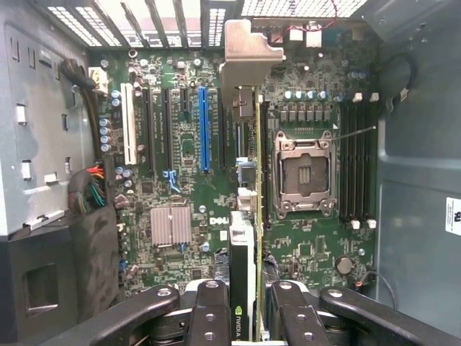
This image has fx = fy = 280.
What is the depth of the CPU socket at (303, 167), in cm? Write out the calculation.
Physical span ≈ 8.4 cm
Endpoints: (303, 139), (304, 211)
Span in the image = sqrt((304 - 303)^2 + (211 - 139)^2) = 72 px
Distance = focal length * physical span / span in the image = 280 * 8.4 / 72 = 32.7 cm
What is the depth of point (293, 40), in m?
0.295
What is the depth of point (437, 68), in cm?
25.3
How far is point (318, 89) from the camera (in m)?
0.328
